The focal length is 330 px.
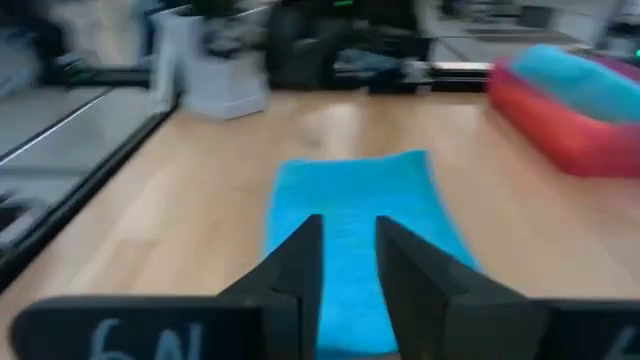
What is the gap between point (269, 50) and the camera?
477mm

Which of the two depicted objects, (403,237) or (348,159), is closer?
(403,237)

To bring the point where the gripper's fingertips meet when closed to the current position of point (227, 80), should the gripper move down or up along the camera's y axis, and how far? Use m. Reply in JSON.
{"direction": "up", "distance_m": 0.156}

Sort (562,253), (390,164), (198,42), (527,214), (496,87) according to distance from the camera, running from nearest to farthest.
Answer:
(562,253)
(527,214)
(390,164)
(198,42)
(496,87)

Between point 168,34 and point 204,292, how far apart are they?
1.205ft

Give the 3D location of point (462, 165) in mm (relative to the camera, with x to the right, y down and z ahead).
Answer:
(166, -18, 377)

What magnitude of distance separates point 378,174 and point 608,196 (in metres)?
0.235

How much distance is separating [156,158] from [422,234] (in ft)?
1.023

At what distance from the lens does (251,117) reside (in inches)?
19.00

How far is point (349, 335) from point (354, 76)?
448 millimetres

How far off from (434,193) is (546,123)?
188 mm

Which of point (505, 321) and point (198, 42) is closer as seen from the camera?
point (505, 321)

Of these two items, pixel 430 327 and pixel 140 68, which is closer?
pixel 430 327

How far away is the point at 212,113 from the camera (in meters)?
0.476

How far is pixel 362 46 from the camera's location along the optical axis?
0.522 metres

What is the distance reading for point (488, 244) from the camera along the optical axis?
0.906 ft

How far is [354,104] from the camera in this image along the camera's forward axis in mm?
523

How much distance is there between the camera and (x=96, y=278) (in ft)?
0.803

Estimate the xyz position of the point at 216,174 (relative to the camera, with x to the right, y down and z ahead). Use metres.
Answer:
(-0.114, -0.007, 0.361)

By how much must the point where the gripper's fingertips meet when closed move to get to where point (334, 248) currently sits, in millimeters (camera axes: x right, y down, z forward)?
(2, 36, 157)

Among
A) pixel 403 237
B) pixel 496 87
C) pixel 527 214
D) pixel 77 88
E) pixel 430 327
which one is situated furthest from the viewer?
pixel 77 88

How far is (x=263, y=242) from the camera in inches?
10.91

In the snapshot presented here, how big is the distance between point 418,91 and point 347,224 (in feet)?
1.199

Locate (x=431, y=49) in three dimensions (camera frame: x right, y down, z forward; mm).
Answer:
(188, -221, 546)

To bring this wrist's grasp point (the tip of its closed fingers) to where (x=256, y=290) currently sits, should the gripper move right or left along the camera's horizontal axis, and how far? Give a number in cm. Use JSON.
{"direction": "left", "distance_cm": 2.2}

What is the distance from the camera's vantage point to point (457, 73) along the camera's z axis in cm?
58.3

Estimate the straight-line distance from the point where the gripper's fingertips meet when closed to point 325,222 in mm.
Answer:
185
